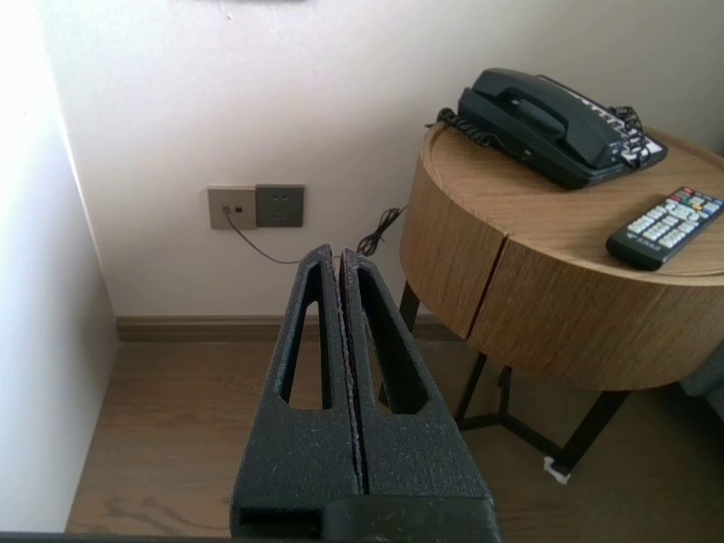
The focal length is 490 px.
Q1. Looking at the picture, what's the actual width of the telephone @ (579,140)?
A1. 10.4 cm

